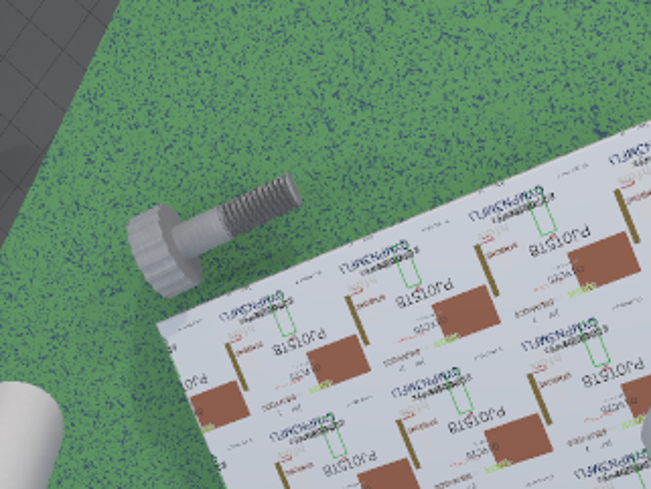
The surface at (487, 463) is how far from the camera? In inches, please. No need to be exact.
approximately 13 in
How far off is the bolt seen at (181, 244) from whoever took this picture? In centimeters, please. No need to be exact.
approximately 33 cm
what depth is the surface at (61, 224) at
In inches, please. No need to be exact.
approximately 14 in
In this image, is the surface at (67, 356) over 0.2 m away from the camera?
yes
